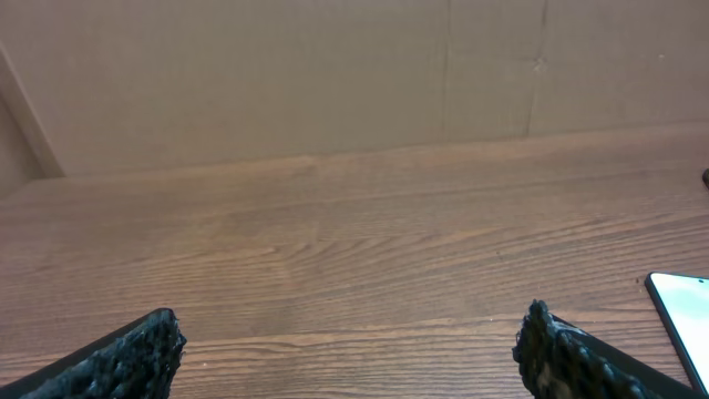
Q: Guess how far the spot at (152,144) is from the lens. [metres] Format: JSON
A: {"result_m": 0.585}
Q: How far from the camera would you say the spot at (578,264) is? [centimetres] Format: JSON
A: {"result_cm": 33.8}
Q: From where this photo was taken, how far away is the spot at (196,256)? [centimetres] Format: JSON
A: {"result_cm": 40.0}
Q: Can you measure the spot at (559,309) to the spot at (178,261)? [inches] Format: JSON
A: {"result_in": 14.9}
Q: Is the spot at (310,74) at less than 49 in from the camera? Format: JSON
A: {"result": true}
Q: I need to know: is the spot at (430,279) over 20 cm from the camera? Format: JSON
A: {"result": true}
